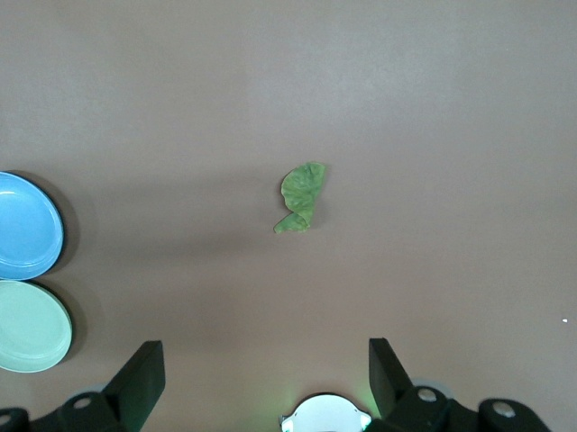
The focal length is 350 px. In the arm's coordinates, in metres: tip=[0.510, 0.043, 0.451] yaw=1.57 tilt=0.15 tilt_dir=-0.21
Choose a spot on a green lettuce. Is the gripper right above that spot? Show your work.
Green lettuce: pixel (301, 186)
Going straight down, the gripper lands at: (289, 184)
Offset right in the image ≈ 0.020 m
Offset up in the image ≈ -0.003 m
Image right, in the arm's axes = (cos(yaw), sin(yaw)) = (cos(1.57), sin(1.57)) = (0.001, 1.000)
Image up, in the arm's axes = (-sin(yaw), cos(yaw)) = (-1.000, 0.001)
Move = offset right × image right + offset up × image up = 0.020 × (0.001, 1.000) + (-0.003) × (-1.000, 0.001) = (0.003, 0.020) m
New position = tip + move = (0.510, 0.043) + (0.003, 0.020) = (0.513, 0.063) m
Distance to move = √(0.003² + 0.020²) = 0.02022 m
Lined up (within 0.02 m)? 0.02022 ≥ 0.02, so no
